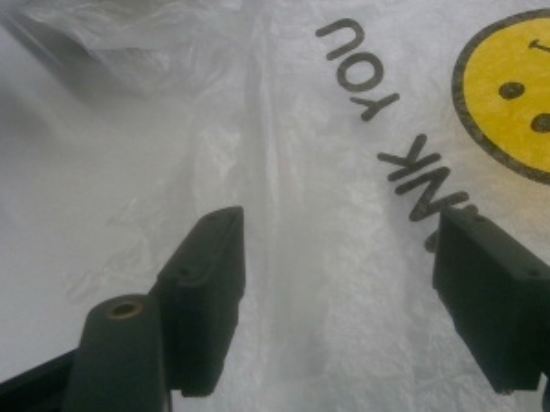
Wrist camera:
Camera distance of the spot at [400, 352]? 0.15 m.
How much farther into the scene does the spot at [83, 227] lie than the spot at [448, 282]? 0.12 m.
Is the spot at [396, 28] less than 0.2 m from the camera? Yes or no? No.
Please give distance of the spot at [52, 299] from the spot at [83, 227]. 0.04 m.
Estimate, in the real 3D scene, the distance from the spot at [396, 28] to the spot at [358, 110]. 0.07 m.
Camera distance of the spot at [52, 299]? 0.19 m.
